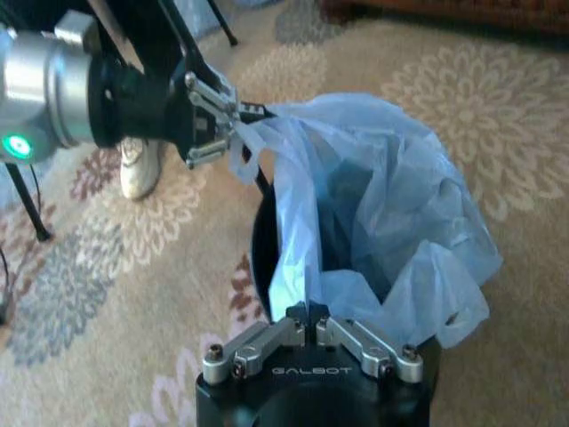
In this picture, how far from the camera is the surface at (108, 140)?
approx. 10.5 inches

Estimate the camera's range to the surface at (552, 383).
approx. 15.8 inches

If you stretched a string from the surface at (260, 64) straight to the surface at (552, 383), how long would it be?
approx. 39.2 inches

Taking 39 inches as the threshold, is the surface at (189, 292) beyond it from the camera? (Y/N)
N

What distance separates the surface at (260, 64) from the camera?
approx. 41.3 inches

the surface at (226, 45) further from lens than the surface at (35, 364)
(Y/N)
Y

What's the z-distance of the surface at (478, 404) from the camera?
approx. 16.3 inches

